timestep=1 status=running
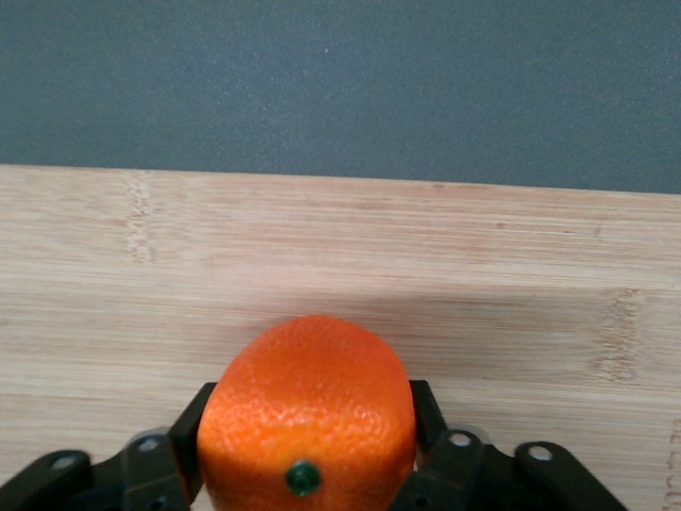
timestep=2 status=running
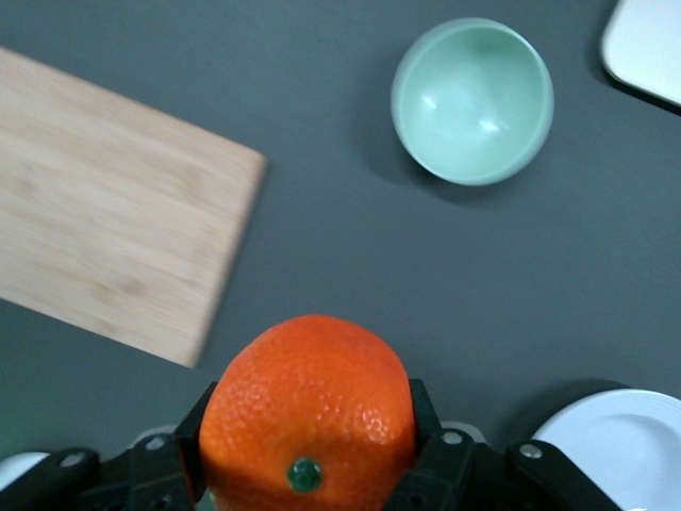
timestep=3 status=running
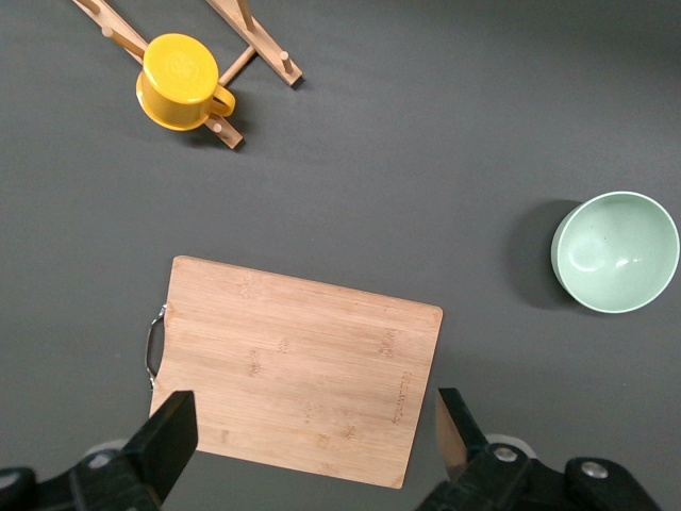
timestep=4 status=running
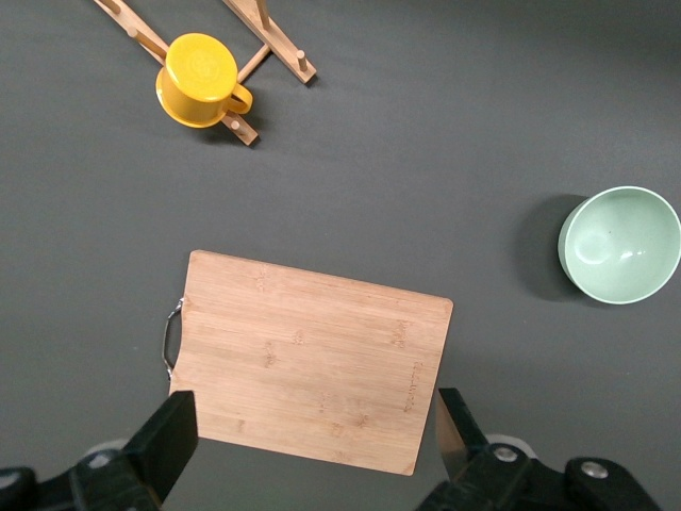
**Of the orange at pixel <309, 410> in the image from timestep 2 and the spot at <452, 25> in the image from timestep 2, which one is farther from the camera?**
spot at <452, 25> in the image from timestep 2

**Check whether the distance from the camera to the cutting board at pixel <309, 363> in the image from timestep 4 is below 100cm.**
Yes.

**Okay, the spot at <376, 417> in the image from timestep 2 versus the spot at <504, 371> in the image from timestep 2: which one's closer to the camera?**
spot at <376, 417> in the image from timestep 2

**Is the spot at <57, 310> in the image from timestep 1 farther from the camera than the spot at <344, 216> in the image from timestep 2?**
No.

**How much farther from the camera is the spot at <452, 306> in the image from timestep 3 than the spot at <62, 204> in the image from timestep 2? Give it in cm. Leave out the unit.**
9.8

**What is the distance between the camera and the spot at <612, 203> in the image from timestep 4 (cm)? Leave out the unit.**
49.9

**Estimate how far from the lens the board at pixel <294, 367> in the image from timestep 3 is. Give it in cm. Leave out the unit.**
51.2

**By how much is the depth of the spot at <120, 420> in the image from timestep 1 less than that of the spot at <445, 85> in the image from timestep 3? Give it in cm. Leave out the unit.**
31.9

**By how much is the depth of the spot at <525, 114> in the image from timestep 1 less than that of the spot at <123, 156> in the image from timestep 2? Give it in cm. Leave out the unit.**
24.6

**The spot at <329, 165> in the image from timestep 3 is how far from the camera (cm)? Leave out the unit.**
49.9

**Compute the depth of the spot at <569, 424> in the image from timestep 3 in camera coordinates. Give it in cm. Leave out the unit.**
52.9

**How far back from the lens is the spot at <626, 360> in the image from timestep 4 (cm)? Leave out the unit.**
53.9

